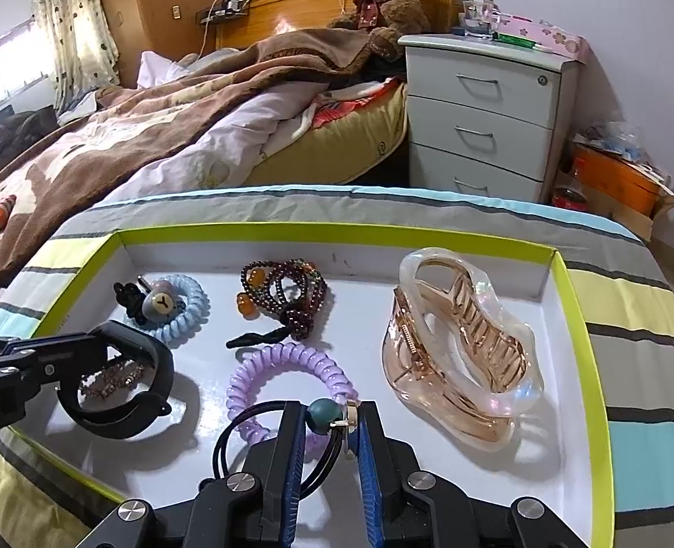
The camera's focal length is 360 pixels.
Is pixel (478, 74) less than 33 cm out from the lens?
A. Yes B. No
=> B. No
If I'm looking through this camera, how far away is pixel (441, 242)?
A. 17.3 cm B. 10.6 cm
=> A. 17.3 cm
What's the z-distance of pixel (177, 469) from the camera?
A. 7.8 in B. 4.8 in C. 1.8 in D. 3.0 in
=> B. 4.8 in
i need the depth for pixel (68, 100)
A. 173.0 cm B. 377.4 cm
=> A. 173.0 cm
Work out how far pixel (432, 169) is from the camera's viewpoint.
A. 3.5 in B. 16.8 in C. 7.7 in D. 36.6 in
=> D. 36.6 in
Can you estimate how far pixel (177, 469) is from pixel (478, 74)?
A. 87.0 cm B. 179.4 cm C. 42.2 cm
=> A. 87.0 cm
